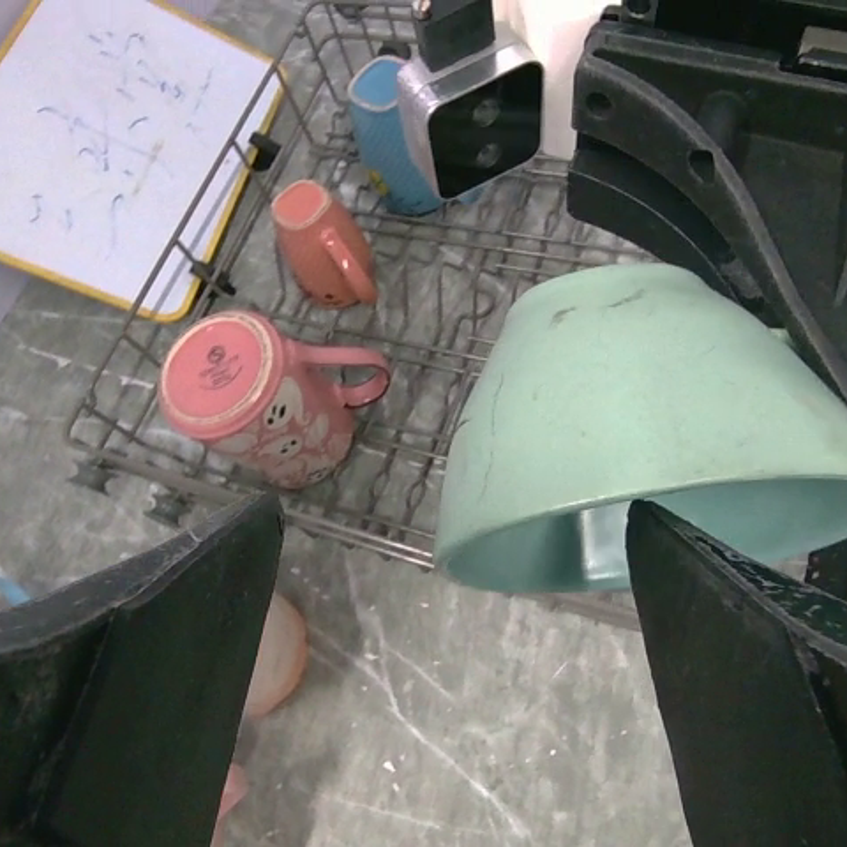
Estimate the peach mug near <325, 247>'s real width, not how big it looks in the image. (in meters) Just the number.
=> 0.060
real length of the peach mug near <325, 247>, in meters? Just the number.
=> 0.100
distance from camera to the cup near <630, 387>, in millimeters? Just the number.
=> 134
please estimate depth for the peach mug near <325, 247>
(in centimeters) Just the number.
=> 50.9
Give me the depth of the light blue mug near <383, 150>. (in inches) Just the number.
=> 20.9
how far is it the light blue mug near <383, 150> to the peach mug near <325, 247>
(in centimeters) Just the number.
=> 9.3
